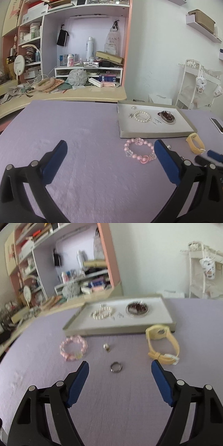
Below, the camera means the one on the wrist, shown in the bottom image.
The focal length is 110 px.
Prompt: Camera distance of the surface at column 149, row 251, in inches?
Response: ~23.0 in

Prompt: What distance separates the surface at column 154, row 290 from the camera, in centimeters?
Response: ~79.2 cm

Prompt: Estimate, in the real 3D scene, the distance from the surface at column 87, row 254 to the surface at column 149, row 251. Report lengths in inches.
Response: ~19.5 in

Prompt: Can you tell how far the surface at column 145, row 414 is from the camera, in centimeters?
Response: ~11.0 cm

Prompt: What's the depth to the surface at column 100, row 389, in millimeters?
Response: ~158 mm

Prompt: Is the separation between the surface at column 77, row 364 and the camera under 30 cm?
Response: yes

